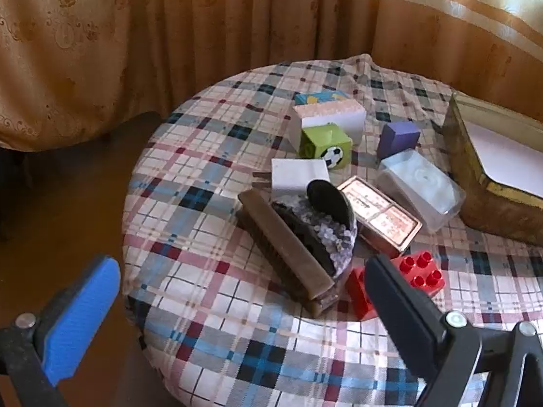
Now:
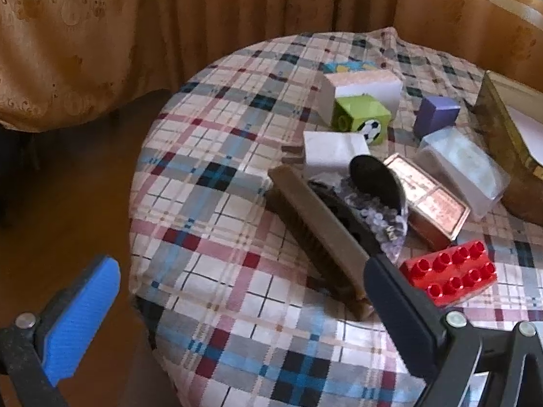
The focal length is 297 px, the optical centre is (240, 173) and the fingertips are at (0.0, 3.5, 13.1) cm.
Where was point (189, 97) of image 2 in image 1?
[174, 128]
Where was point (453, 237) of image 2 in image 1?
[403, 249]
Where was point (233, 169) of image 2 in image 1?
[210, 193]
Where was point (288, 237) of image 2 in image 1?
[255, 249]
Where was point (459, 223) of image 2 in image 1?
[409, 236]
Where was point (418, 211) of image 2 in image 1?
[369, 226]
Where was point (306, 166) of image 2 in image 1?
[272, 189]
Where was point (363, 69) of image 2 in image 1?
[331, 99]
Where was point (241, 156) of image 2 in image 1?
[218, 181]
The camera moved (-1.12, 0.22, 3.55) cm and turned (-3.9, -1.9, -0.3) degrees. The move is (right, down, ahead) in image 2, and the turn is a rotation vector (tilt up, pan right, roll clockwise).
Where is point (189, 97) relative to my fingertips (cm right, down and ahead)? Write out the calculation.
Same point in image 1: (174, 128)
Lens distortion: too large to triangulate
Estimated depth ≈ 27.3 cm
Right of the camera ≈ -4.9 cm
Down from the camera ≈ -7.2 cm
From the fingertips = (right, down, depth) - fingertips = (-4.9, -7.2, 27.3) - (0.0, 3.5, 13.1) = (-4.9, -10.7, 14.2) cm
Between the fingers? no
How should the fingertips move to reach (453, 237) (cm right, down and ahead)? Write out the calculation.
Same point in image 1: (403, 249)
Lens distortion: too large to triangulate
Estimated depth ≈ 14.2 cm
Right of the camera ≈ 12.9 cm
Down from the camera ≈ 3.9 cm
From the fingertips = (right, down, depth) - fingertips = (12.9, 3.9, 14.2) - (0.0, 3.5, 13.1) = (12.9, 0.4, 1.1) cm
Between the fingers? no
